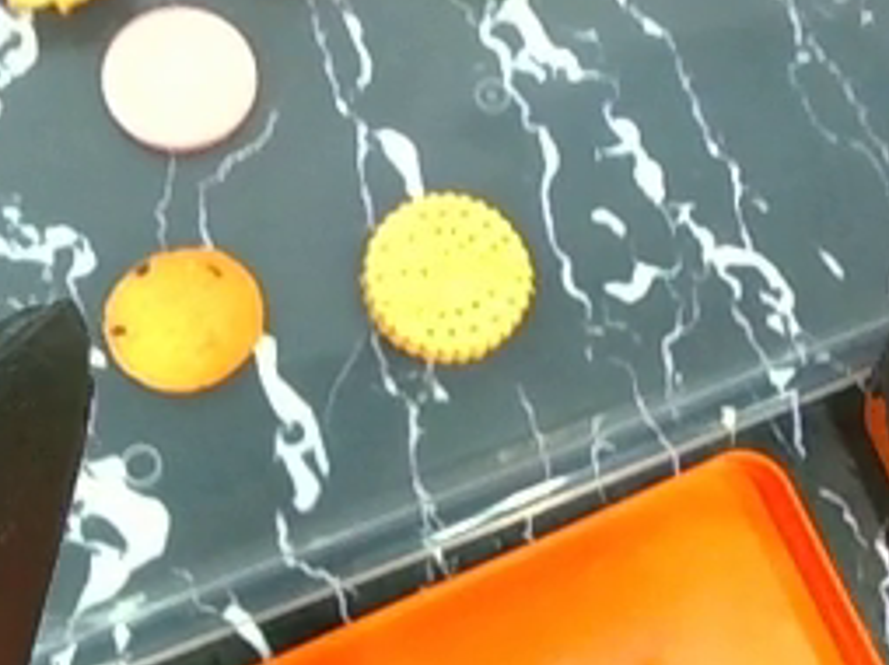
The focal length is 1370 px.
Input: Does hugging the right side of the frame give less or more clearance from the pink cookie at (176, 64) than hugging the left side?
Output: more
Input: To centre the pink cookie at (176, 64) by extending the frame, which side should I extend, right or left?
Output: left
